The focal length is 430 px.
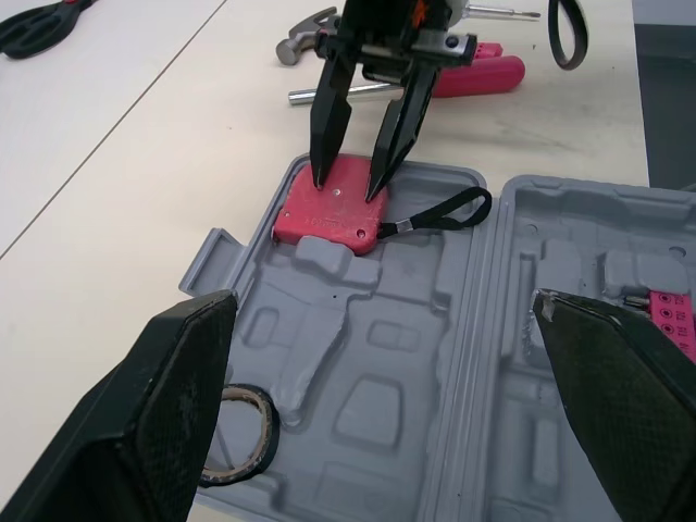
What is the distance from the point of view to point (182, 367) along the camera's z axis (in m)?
0.068

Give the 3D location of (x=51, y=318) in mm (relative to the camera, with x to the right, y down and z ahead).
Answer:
(-176, 32, 247)

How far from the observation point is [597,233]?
0.224 m

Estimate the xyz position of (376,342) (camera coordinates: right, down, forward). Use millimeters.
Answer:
(12, 37, 204)

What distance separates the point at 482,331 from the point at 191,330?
14.7 cm

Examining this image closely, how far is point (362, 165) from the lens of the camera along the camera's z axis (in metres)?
0.249

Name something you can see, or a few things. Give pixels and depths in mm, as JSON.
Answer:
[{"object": "red tape measure", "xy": [315, 224], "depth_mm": 233}, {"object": "tape roll", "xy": [268, 419], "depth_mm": 185}]

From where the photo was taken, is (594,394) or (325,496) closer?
(594,394)

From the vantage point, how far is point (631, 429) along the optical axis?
0.068m

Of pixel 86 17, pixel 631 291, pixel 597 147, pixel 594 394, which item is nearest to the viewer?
pixel 594 394

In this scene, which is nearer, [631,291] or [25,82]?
[631,291]

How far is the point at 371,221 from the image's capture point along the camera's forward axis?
0.229 metres

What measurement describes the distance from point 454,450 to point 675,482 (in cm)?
11.8

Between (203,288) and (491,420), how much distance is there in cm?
14.4

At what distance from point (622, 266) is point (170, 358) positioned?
207 millimetres

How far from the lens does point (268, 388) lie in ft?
0.641

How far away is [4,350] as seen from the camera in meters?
0.238

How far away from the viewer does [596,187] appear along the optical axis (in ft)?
0.739
